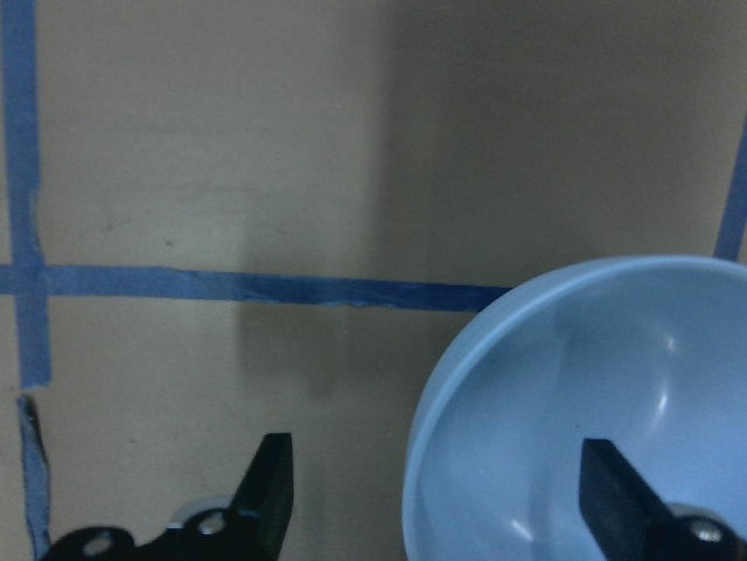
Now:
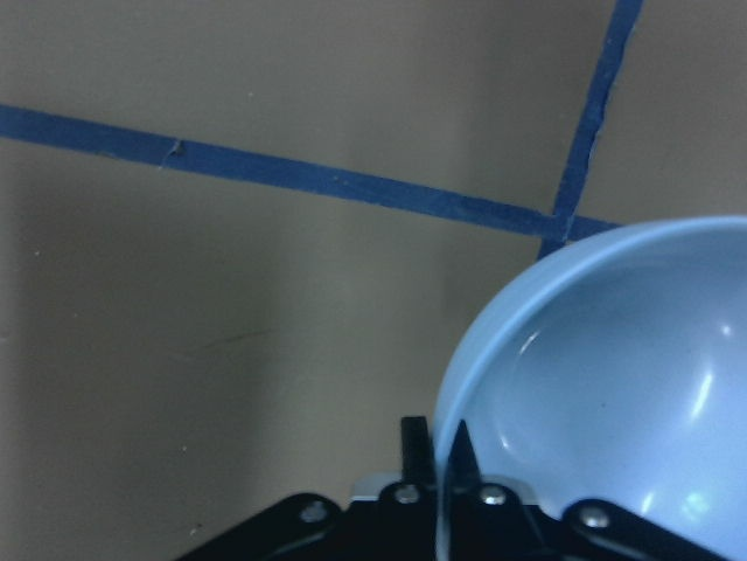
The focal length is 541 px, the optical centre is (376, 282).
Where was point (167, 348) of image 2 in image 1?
out of view
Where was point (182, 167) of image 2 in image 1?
out of view
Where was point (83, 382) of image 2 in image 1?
out of view
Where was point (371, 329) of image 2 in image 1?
out of view
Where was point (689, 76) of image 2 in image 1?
out of view
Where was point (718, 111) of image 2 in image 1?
out of view
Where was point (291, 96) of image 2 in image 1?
out of view
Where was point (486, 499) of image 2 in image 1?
on the gripper
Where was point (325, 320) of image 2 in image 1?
out of view
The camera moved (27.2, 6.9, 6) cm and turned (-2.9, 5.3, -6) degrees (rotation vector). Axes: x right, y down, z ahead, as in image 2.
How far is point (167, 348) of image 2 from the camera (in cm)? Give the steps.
In image 1: out of view, so can't triangulate
Estimated depth ≈ 20.3 cm
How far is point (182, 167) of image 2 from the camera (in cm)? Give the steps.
In image 1: out of view, so can't triangulate
Estimated depth ≈ 18.4 cm
